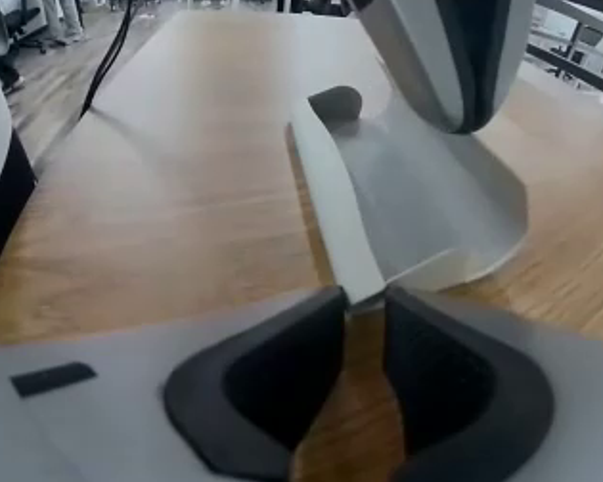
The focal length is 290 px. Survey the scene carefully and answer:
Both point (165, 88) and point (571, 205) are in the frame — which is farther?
point (165, 88)

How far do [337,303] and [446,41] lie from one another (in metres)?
0.096

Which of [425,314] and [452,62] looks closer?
[452,62]

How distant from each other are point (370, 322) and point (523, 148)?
22.4 cm

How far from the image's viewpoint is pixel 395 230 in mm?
149

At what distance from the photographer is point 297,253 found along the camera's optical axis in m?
0.140

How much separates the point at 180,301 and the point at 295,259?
0.171 ft

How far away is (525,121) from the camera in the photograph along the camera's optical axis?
0.821 ft

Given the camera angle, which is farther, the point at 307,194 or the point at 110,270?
the point at 307,194

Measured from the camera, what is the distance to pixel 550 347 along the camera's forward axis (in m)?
0.058

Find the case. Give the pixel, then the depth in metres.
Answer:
(424, 194), 0.162 metres

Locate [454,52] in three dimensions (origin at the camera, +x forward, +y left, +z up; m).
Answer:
(0.063, -0.044, 0.053)

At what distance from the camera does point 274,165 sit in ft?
0.586

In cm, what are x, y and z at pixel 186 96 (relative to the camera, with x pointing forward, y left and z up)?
(23.3, 10.8, 12.1)

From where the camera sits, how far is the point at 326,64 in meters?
0.306

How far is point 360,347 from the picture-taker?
11.6 centimetres

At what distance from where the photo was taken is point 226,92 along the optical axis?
0.786ft

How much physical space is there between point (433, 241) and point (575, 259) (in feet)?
0.302
